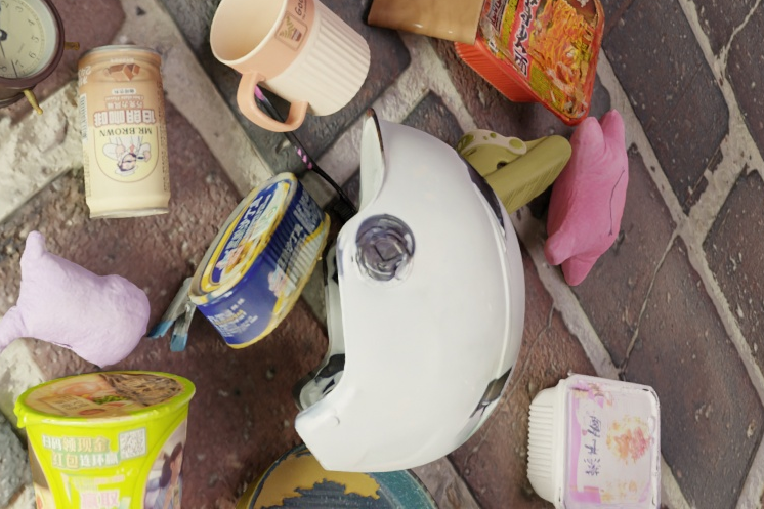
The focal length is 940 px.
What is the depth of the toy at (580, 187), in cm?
99.4
